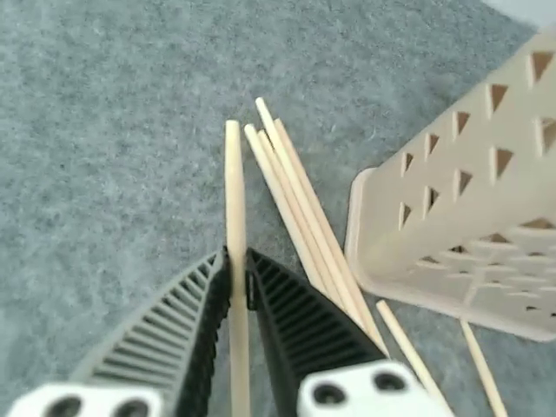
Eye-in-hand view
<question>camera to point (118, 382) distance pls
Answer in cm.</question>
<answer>8 centimetres</answer>
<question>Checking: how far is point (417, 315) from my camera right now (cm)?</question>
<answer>19 centimetres</answer>
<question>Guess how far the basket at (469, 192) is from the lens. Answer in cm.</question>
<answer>12 centimetres</answer>
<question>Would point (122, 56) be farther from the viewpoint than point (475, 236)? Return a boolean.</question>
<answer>true</answer>
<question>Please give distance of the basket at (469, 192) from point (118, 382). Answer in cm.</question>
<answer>11 centimetres</answer>
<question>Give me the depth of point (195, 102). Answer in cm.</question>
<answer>20 centimetres</answer>
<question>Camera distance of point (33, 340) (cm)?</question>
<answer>14 centimetres</answer>
